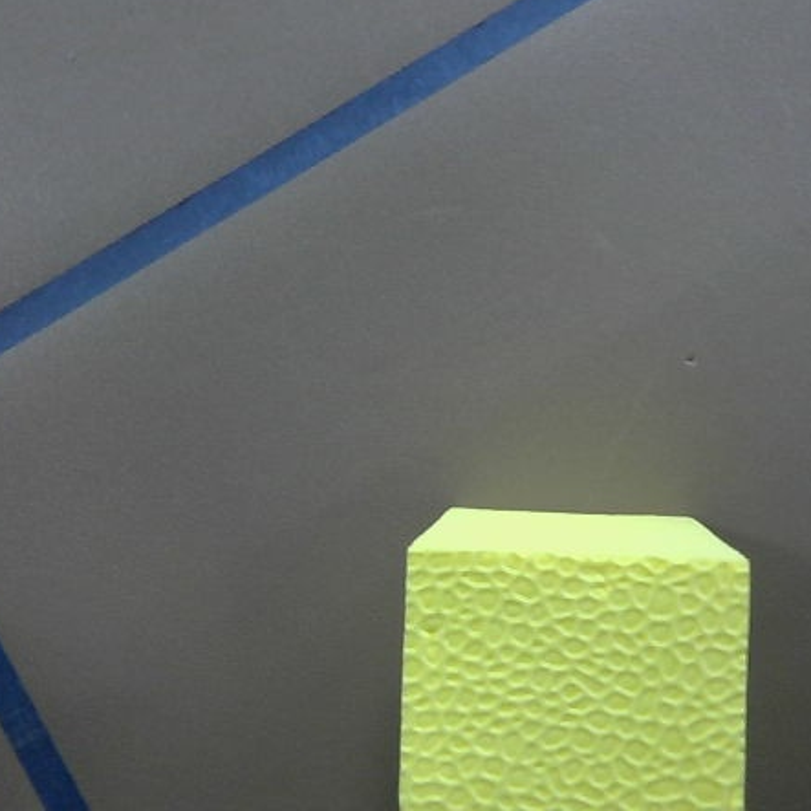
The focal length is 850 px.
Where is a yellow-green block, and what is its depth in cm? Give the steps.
Location: (577, 641)
Edge pixels: (405, 659), (745, 667)
Span in the image = sqrt((745 - 405)**2 + (667 - 659)**2) = 340 px
Real span ~ 5.9 cm
Distance = focal length * real span / span in the image = 850 * 5.9 / 340 = 14.8 cm
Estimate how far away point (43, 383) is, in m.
0.215
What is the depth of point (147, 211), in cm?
21.7
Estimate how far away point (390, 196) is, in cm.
21.5
